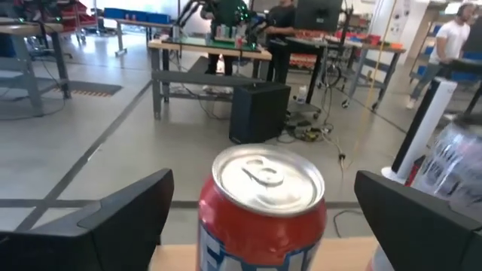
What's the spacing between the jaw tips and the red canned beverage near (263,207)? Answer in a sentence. The gap from the gripper tips to the red canned beverage near (263,207) is around 1.3 cm.
